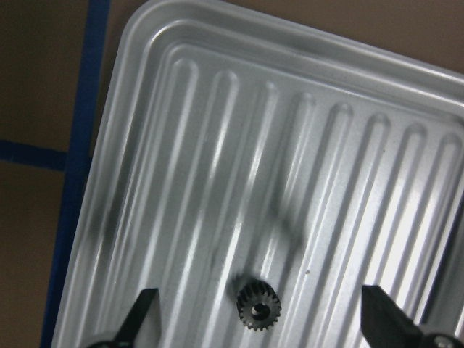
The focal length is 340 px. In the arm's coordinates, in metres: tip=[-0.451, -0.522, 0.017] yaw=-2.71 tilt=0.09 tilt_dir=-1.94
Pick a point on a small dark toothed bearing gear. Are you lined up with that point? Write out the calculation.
Small dark toothed bearing gear: at (258, 304)
Going straight down, the gripper lands at: (255, 286)
Offset right in the image ≈ 0.001 m
Offset up in the image ≈ -0.009 m
Image right, in the arm's axes = (cos(yaw), sin(yaw)) = (cos(-2.71), sin(-2.71)) = (-0.908, -0.418)
Image up, in the arm's axes = (-sin(yaw), cos(yaw)) = (0.418, -0.908)
Move = offset right × image right + offset up × image up = 0.001 × (-0.908, -0.418) + (-0.009) × (0.418, -0.908) = (-0.005, 0.008) m
New position = tip + move = (-0.451, -0.522) + (-0.005, 0.008) = (-0.456, -0.514) m
Length of the move = √((-0.005)² + 0.008²) = 0.009 m
Lined up (within 0.02 m)? 0.009 < 0.02, so yes
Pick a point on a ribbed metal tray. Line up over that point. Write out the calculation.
Ribbed metal tray: at (278, 151)
Going straight down, the gripper lands at: (255, 286)
Offset right in the image ≈ 0.014 m
Offset up in the image ≈ 0.068 m
Image right, in the arm's axes = (cos(yaw), sin(yaw)) = (cos(-2.71), sin(-2.71)) = (-0.908, -0.418)
Image up, in the arm's axes = (-sin(yaw), cos(yaw)) = (0.418, -0.908)
Move = offset right × image right + offset up × image up = 0.014 × (-0.908, -0.418) + 0.068 × (0.418, -0.908) = (0.016, -0.068) m
New position = tip + move = (-0.451, -0.522) + (0.016, -0.068) = (-0.435, -0.590) m
Length of the move = √(0.016² + (-0.068)²) = 0.070 m
Lined up already (within 0.02 m)? 0.070 ≥ 0.02, so no
